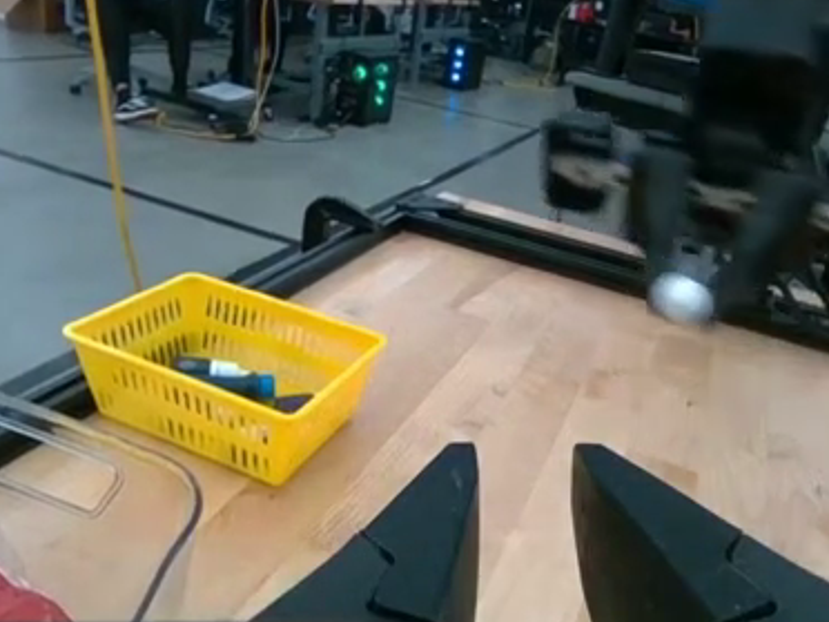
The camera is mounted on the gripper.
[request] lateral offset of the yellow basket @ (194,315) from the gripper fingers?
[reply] Left 18.7 cm.
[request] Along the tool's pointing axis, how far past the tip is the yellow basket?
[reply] 36.5 cm.
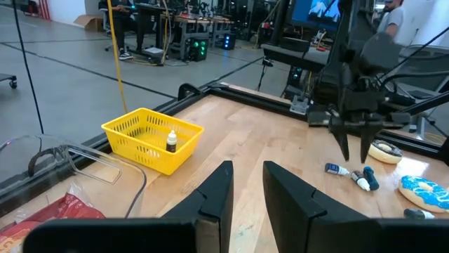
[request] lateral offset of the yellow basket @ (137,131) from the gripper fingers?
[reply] Left 19.7 cm.
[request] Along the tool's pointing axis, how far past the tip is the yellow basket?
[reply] 34.8 cm.
